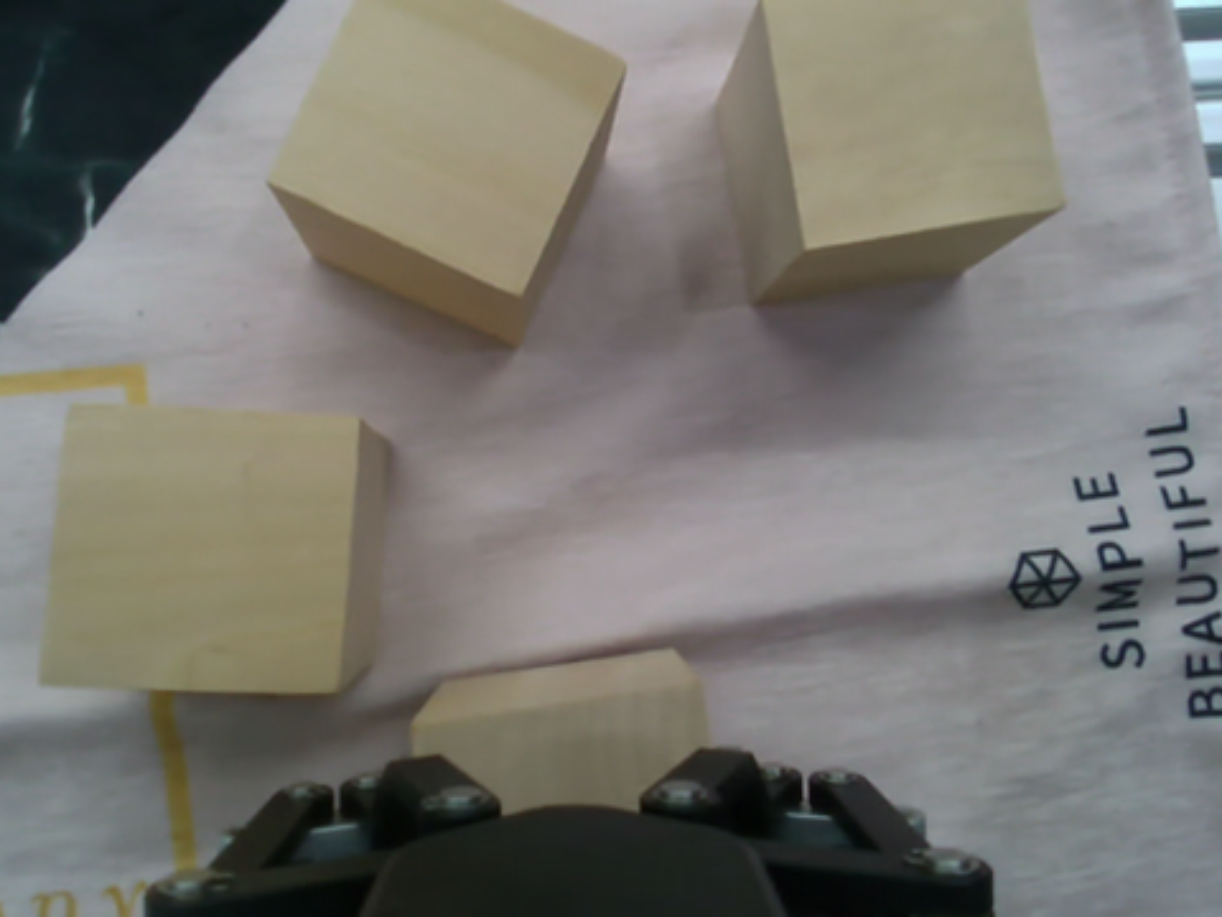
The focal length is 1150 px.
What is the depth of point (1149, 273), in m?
0.32
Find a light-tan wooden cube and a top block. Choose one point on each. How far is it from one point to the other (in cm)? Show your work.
Light-tan wooden cube: at (563, 734), depth ≈ 24.3 cm
Top block: at (892, 161), depth ≈ 25.7 cm
Difference in the image plane ≈ 14.4 cm
Depth difference = 25.7 - 24.3 = 1.4 cm
Distance = √(difference in the image plane² + depth difference²) = √(14.4² + 1.4²) = 14.5 cm
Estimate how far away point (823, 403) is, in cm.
30.9
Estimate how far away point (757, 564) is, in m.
0.30
